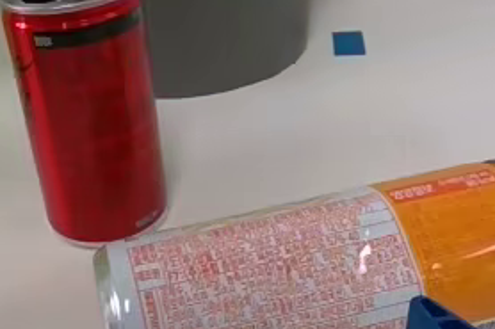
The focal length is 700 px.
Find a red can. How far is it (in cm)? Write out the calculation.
Pixel: (81, 52)
Edges: (26, 112), (151, 95)
Size in the image = sqrt((151 - 26)**2 + (112 - 95)**2) = 126 px
True size ~ 4.8 cm
Distance = focal length * true size / size in the image = 700 * 4.8 / 126 = 26.7 cm
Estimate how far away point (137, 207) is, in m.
0.282
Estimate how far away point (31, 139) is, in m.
0.276
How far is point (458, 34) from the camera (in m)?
0.430
